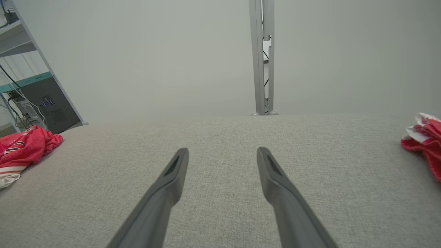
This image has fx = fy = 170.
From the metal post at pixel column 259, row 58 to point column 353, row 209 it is 0.512 meters.
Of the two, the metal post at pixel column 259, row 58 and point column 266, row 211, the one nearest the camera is point column 266, row 211.
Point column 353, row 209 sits 0.154 meters from the camera.
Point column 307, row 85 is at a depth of 0.574 meters.
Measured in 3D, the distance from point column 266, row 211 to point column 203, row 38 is 0.565 meters.
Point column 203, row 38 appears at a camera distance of 0.576 meters.
